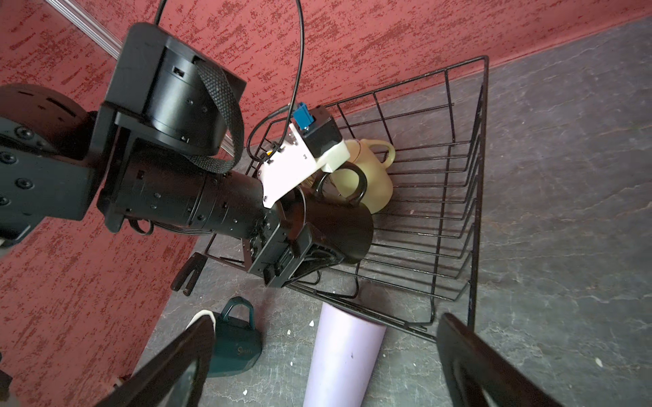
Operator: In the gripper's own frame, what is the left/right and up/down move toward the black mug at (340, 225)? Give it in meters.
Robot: Move the gripper 0.019 meters right and 0.049 meters down.
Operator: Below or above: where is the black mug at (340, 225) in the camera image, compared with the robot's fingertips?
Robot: The black mug at (340, 225) appears above the robot's fingertips in the camera image.
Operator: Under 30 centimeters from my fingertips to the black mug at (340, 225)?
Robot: Yes.
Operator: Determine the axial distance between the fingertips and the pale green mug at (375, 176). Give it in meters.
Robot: Roughly 0.261 meters.
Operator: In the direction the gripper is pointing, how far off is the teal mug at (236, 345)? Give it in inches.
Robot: Looks like 6.4 inches.
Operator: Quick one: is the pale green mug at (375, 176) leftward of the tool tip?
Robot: No.
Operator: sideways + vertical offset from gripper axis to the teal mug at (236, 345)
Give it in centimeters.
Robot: Aligning the claw with the teal mug at (236, 345) in gripper coordinates takes 13.6 centimeters left and 26.4 centimeters down.
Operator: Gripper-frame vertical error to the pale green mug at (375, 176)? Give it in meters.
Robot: Shift 0.037 meters down.
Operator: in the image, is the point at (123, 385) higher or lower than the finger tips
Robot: The point at (123, 385) is lower in the image.
